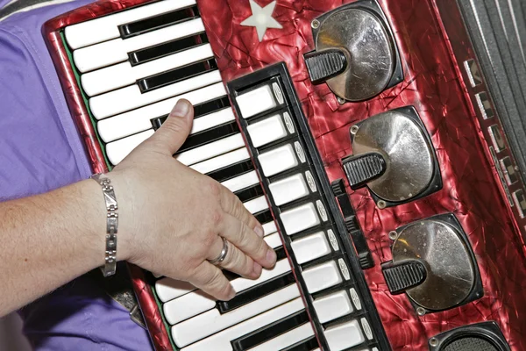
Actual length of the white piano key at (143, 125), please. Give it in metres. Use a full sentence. Tip to tip, the white piano key at (143, 125) measures about 0.106 m.
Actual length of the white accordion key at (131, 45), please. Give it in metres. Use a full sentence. Tip to tip, the white accordion key at (131, 45) measures about 0.103 m.
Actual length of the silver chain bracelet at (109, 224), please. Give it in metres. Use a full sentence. Tip to tip, the silver chain bracelet at (109, 224) measures about 0.072 m.
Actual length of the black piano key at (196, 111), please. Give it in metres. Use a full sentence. Tip to tip, the black piano key at (196, 111) measures about 0.063 m.
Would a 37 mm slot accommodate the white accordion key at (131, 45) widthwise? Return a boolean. true
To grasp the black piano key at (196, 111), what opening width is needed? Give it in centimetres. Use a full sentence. The real-world width of the black piano key at (196, 111) is close to 0.9 cm.
